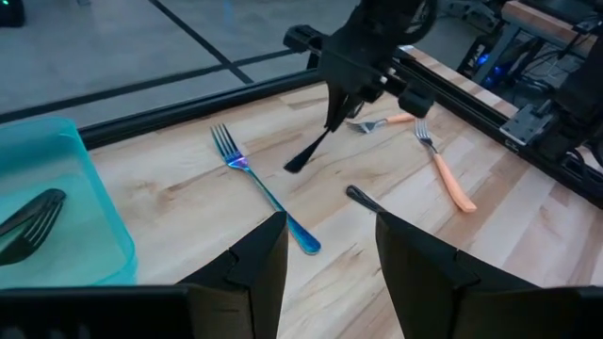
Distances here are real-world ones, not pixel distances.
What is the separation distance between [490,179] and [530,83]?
2.44 metres

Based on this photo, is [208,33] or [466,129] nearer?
[466,129]

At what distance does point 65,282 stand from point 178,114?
0.761 feet

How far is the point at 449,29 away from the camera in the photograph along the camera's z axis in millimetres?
3651

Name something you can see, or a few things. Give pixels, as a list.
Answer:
- dark fork (311, 149)

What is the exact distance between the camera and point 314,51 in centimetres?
34.3

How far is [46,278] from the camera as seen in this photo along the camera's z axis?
0.25 meters

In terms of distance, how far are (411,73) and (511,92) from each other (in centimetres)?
215.0

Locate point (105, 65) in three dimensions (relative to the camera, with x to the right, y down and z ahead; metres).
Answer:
(-1.201, -0.644, 1.818)

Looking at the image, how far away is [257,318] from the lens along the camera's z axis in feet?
0.21

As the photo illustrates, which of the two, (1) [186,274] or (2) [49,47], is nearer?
(1) [186,274]

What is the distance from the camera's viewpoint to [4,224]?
10.33 inches

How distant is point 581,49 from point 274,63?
172.9cm

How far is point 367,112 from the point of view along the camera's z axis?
53.1 cm

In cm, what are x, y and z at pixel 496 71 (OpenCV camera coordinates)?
(137.4, -72.7, 216.9)

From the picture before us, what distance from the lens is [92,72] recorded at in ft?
5.76

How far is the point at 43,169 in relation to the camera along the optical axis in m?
0.32

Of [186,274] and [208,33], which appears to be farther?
[208,33]
